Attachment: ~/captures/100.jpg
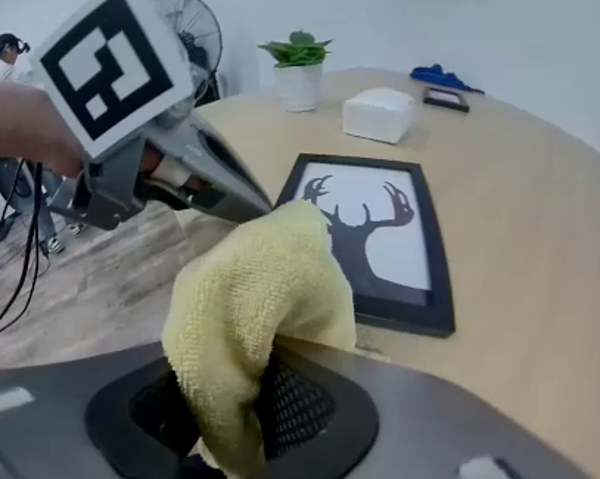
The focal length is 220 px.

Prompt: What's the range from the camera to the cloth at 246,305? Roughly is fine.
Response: roughly 3 inches

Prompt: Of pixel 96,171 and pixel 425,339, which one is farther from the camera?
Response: pixel 425,339

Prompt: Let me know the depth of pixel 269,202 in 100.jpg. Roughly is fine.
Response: roughly 8 inches

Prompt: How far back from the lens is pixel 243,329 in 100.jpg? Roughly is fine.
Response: roughly 3 inches

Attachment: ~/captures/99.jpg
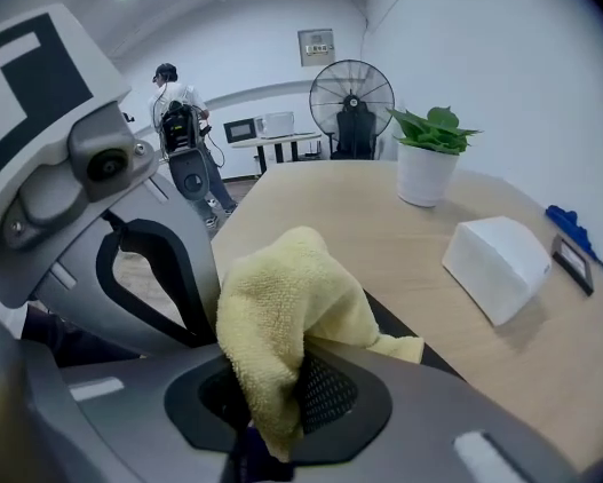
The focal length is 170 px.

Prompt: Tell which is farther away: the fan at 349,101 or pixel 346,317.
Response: the fan at 349,101

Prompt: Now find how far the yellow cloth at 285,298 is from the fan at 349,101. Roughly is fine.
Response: roughly 87 inches

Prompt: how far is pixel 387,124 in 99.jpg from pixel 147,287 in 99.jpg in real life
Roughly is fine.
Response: roughly 117 inches

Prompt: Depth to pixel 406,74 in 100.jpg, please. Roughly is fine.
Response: roughly 30 inches

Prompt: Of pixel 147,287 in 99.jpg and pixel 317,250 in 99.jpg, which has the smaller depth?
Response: pixel 317,250 in 99.jpg

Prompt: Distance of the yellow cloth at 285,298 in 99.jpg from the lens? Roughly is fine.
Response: roughly 3 inches

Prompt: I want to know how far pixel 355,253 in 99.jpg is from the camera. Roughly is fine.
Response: roughly 8 inches

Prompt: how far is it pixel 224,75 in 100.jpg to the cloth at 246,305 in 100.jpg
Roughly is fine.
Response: roughly 101 inches

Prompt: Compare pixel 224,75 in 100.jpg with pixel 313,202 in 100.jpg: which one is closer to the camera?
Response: pixel 313,202 in 100.jpg

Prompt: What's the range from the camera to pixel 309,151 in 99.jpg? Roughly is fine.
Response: roughly 98 inches

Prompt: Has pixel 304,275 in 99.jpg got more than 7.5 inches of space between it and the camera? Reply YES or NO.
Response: NO

